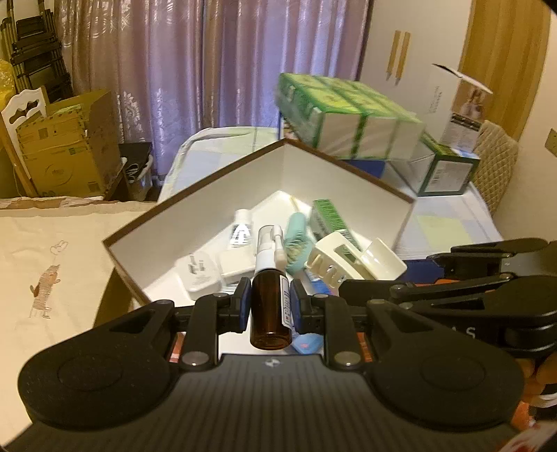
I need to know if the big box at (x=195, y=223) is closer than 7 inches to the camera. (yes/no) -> No.
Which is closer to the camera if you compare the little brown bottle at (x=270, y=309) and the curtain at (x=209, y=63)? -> The little brown bottle.
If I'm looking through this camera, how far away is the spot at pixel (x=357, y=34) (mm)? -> 1105 millimetres.
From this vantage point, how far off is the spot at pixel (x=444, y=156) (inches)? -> 19.0 inches.
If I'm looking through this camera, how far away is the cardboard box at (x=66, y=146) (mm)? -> 733 millimetres.
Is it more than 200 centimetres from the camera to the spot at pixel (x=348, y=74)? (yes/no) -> No.
